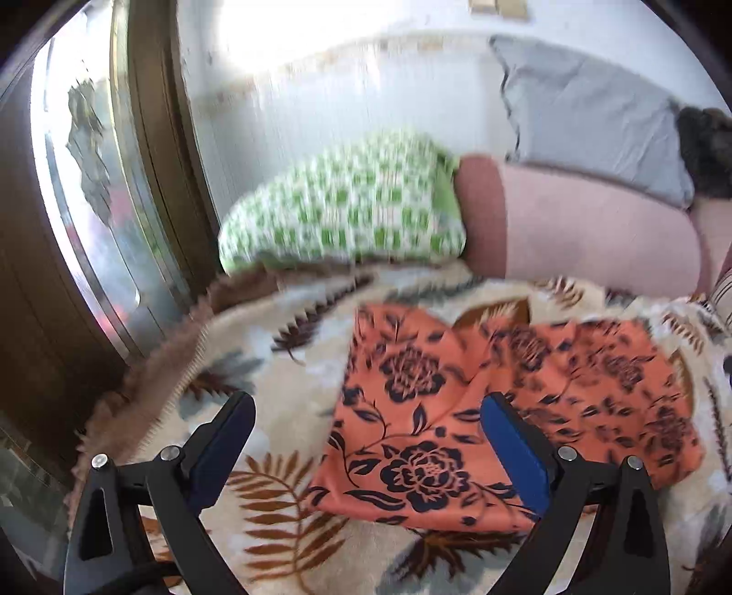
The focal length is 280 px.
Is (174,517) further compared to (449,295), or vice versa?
(449,295)

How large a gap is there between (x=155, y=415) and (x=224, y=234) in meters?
0.422

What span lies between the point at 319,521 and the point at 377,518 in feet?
0.192

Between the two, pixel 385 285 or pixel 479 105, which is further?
pixel 479 105

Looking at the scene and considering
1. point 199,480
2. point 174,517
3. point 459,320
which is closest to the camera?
point 174,517

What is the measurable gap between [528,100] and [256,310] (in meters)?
0.744

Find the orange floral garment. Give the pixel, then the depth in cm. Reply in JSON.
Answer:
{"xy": [439, 412], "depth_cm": 26.1}

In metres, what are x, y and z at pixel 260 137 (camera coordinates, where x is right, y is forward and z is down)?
(-0.362, 0.780, -0.614)

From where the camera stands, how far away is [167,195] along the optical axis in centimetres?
70.7

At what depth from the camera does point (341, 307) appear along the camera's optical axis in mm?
456

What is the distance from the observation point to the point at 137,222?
2.038 feet

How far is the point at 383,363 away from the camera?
12.91 inches

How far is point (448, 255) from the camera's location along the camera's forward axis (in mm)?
469

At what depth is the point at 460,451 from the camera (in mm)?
217

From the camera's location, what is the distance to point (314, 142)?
2.499 feet

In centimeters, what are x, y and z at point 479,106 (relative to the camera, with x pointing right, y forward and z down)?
(31.2, 56.2, -56.8)

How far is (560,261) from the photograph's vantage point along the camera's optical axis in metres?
0.465

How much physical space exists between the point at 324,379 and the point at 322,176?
39.7 cm
